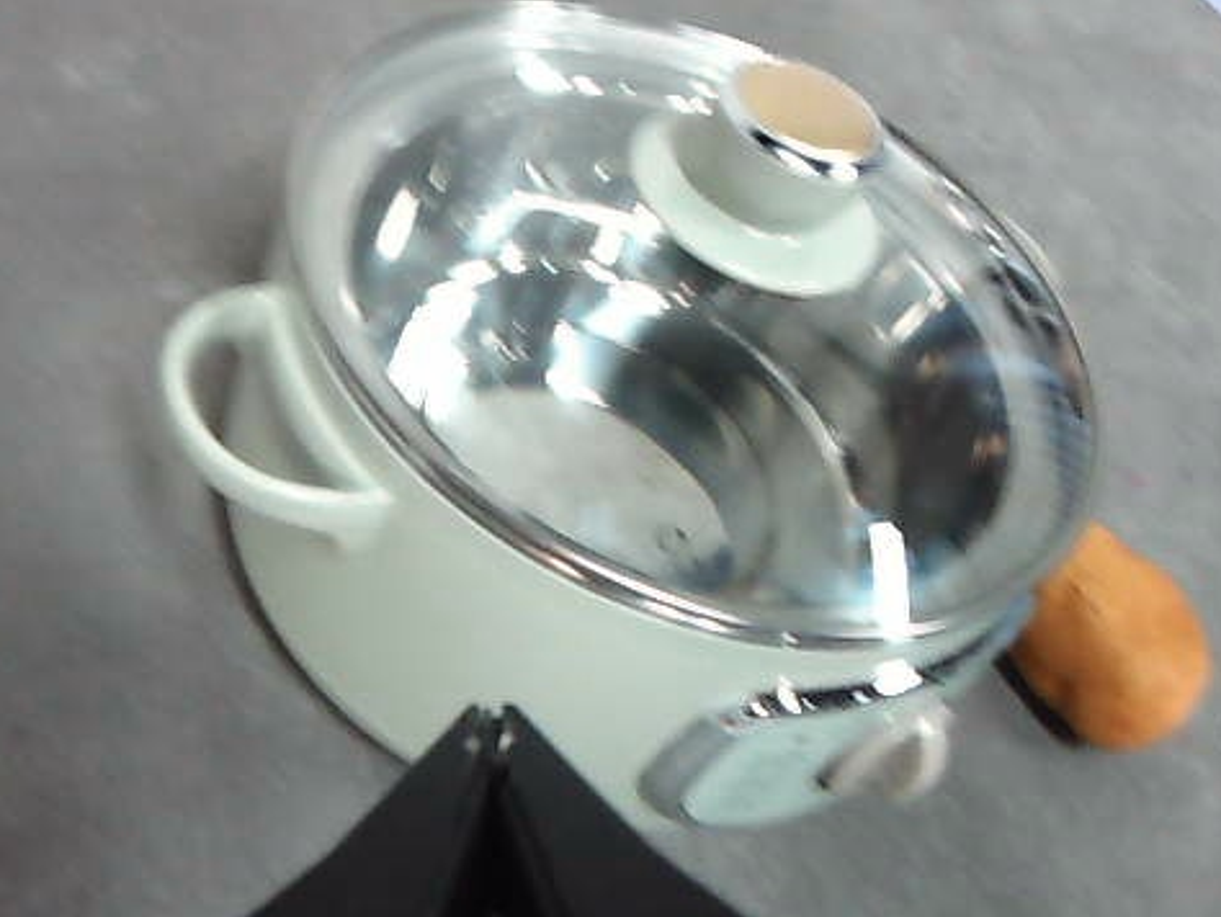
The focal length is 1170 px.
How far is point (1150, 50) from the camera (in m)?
0.843
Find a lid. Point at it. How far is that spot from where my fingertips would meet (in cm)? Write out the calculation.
Where the fingertips would meet: pixel (490, 745), depth ≈ 13.3 cm
Lid: pixel (634, 423), depth ≈ 45.3 cm
Forward = object depth - fingertip depth = 45.3 - 13.3 = 32.0 cm
Right of the fingertips ≈ 5.6 cm
Down from the fingertips ≈ -6.0 cm
Total distance = √(forward² + right² + down²) = √(32.0² + 5.6² + (-6.0)²) = 33.0 cm
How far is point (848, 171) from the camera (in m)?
0.275
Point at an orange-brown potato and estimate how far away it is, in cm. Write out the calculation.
Location: (1108, 650)
Edges: (1061, 717), (1173, 579)
Size in the image = √((1173 - 1061)² + (717 - 579)²) = 178 px
True size ≈ 6.7 cm
Distance from the camera = focal length × true size / size in the image = 1170 × 6.7 / 178 = 44.0 cm
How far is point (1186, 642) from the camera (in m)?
0.427
